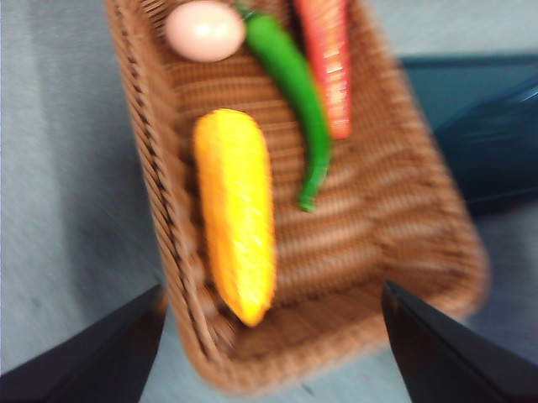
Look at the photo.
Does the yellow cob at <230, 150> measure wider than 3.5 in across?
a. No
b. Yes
a
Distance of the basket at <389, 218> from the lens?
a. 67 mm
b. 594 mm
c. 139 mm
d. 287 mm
d
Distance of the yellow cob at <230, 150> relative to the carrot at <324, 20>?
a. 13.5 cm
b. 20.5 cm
a
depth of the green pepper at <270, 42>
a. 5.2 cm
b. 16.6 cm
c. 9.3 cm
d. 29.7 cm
d
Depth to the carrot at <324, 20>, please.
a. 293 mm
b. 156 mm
a
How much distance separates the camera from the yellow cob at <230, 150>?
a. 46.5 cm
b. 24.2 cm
b
